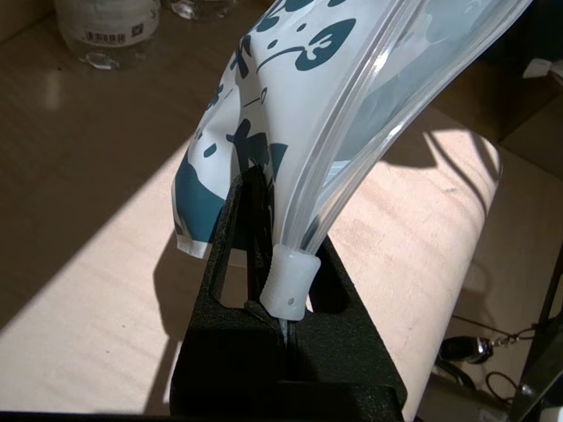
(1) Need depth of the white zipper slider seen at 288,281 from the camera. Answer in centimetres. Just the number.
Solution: 8.6
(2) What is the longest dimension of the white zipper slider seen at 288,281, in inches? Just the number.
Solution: 0.6
